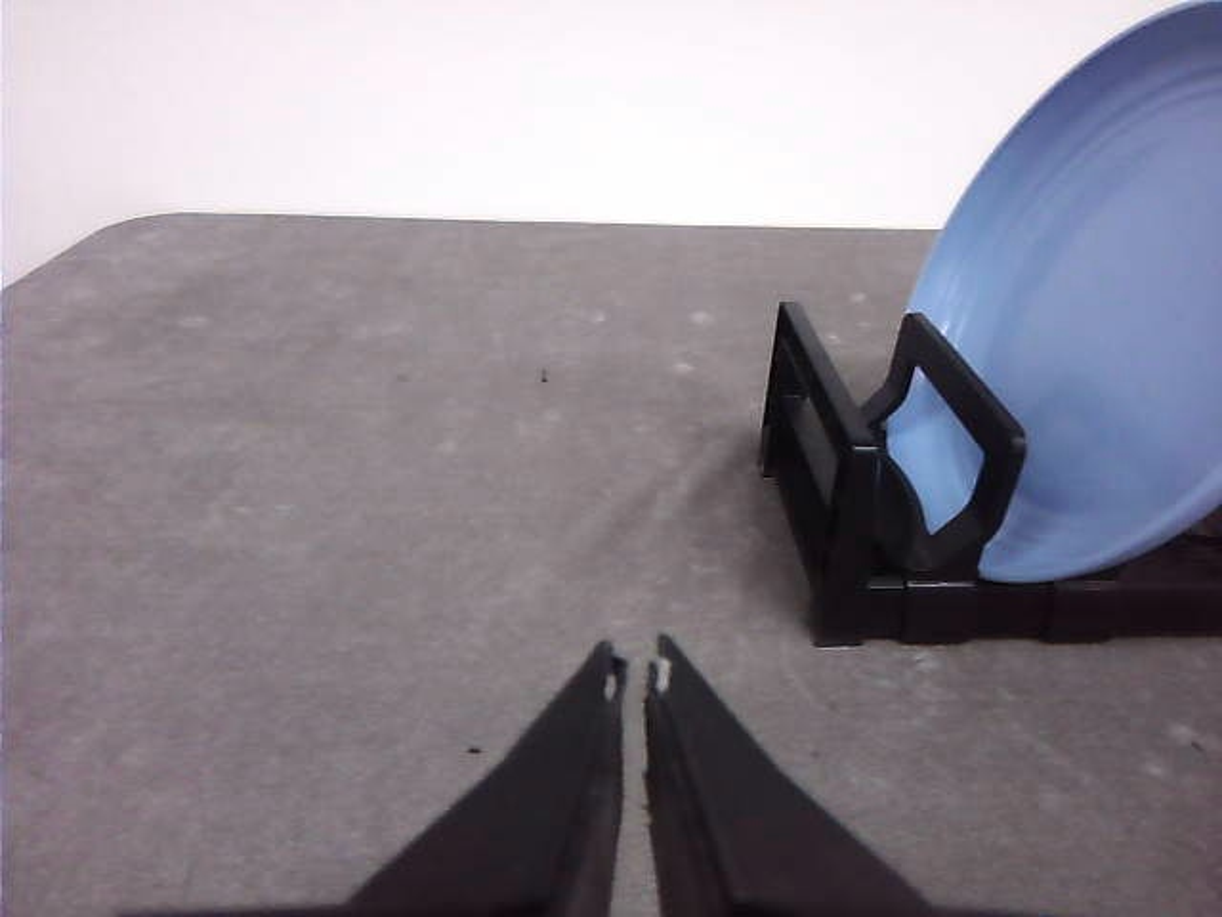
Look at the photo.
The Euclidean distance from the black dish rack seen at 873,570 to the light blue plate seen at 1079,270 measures 14.5 centimetres.
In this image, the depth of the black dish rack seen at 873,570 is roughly 30.2 centimetres.
